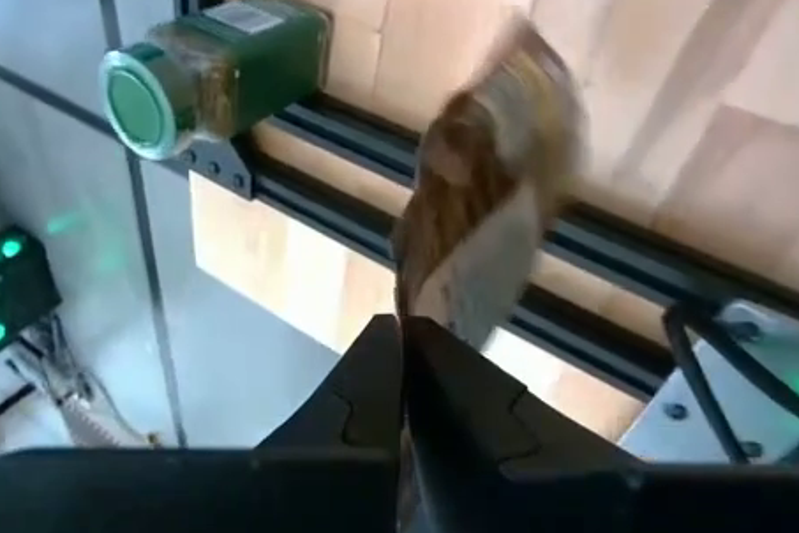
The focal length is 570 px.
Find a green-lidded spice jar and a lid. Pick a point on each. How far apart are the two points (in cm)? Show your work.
Green-lidded spice jar: at (226, 64), depth ≈ 22.7 cm
Lid: at (140, 76), depth ≈ 21.2 cm
Offset in the image plane ≈ 3.1 cm
Depth offset = 22.7 − 21.2 = 1.5 cm
Distance = √(offset in the image plane² + depth offset²) = √(3.1² + 1.5²) = 3.4 cm
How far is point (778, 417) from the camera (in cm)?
22.0
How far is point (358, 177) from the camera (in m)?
0.312
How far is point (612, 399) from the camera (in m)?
0.289
